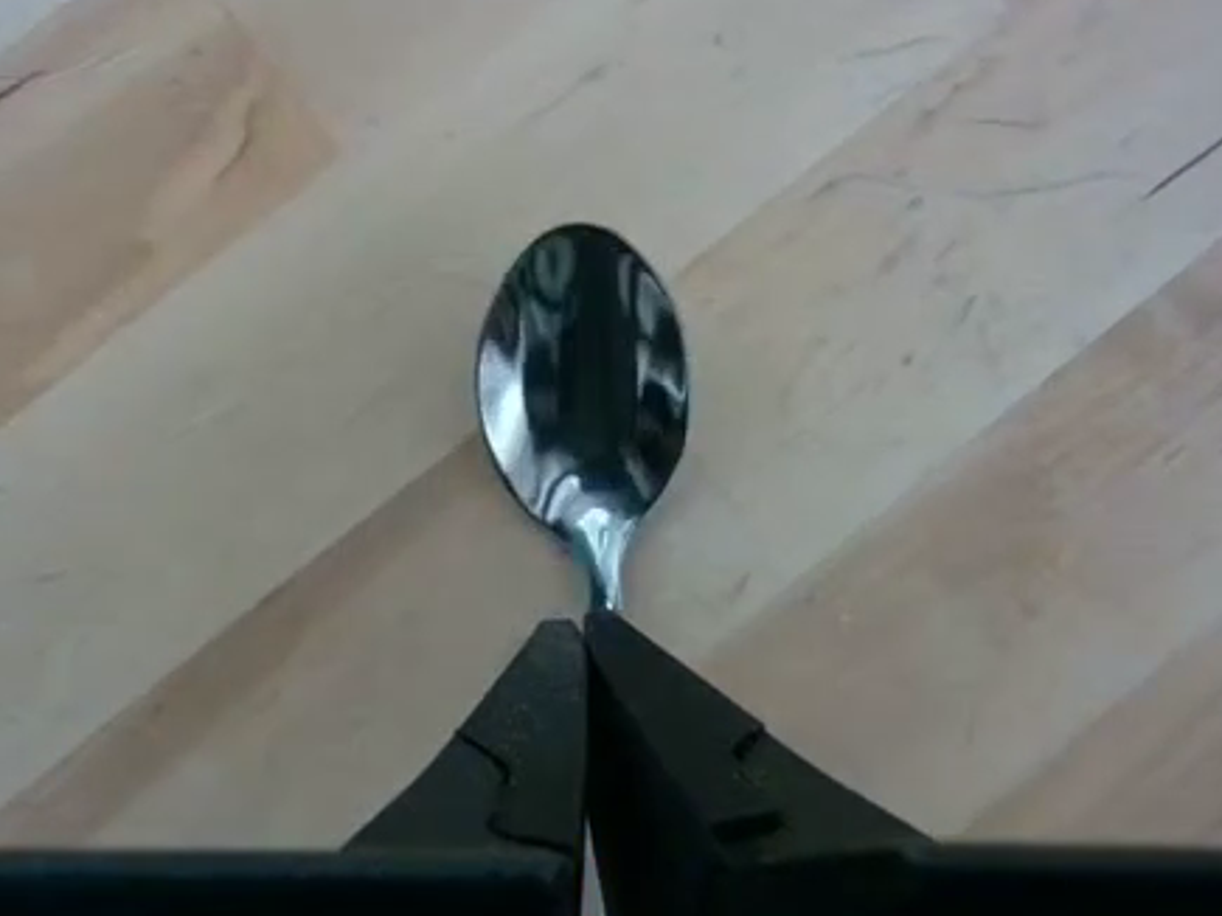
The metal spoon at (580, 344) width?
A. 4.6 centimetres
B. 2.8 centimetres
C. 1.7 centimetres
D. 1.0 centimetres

B.

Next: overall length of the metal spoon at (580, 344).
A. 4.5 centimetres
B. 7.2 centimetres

A.

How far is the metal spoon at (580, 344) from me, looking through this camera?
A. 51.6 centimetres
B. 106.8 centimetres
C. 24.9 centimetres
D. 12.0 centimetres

D.

